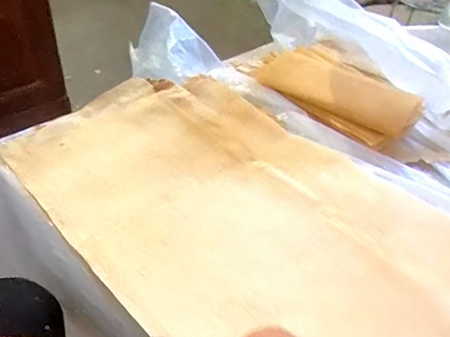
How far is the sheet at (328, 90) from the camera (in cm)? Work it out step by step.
Edge pixels: (270, 57), (407, 130)
Actual span ≈ 26.3 cm
Span in pixels = √((407 − 270)² + (130 − 57)²) = 155 px
Focal length ≈ 420 px
Distance = focal length × actual span ÷ span in pixels = 420 × 26.3 ÷ 155 = 71.3 cm
